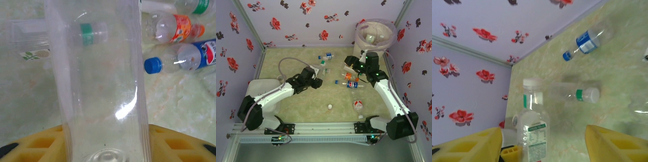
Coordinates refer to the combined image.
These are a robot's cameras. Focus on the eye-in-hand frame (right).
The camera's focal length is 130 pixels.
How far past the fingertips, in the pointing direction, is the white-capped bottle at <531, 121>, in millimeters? 126
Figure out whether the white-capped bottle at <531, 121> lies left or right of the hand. left
